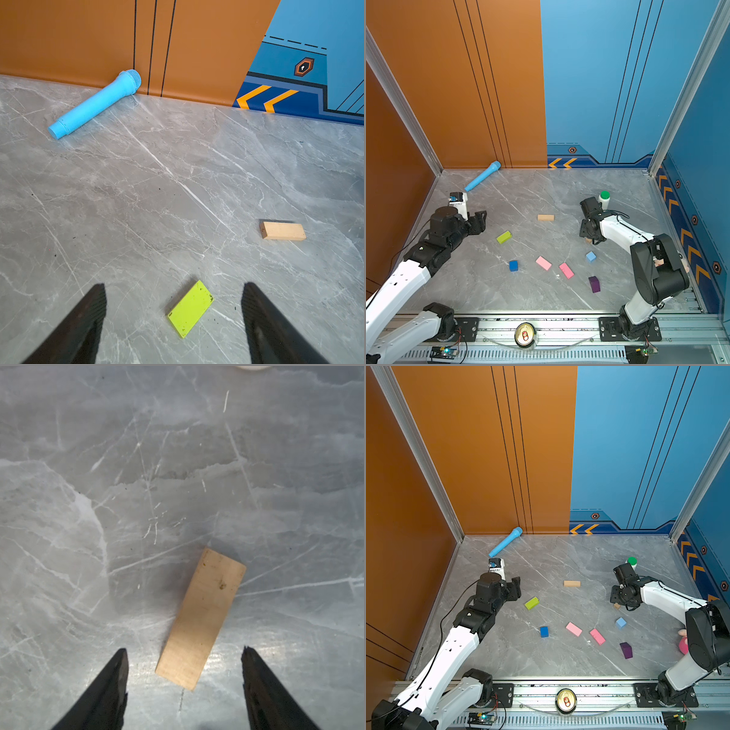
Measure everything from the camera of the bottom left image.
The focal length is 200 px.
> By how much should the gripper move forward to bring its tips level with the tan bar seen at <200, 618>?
approximately 0.9 inches
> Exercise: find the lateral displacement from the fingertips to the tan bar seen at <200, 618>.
right by 0.4 inches
